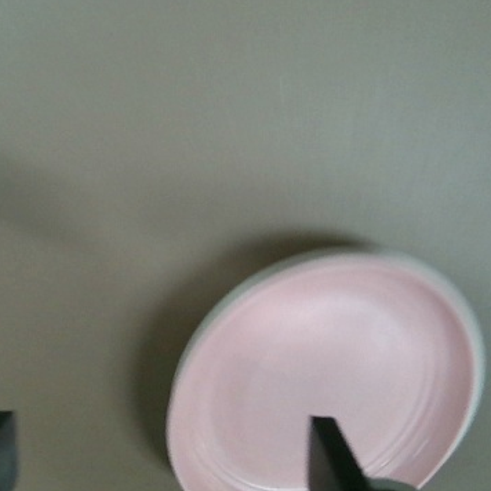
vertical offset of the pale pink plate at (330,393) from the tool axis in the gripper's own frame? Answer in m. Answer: down 0.045 metres
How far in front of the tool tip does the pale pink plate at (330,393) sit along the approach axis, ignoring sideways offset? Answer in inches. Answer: roughly 6.5 inches
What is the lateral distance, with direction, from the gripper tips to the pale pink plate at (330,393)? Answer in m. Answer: right 0.094 metres
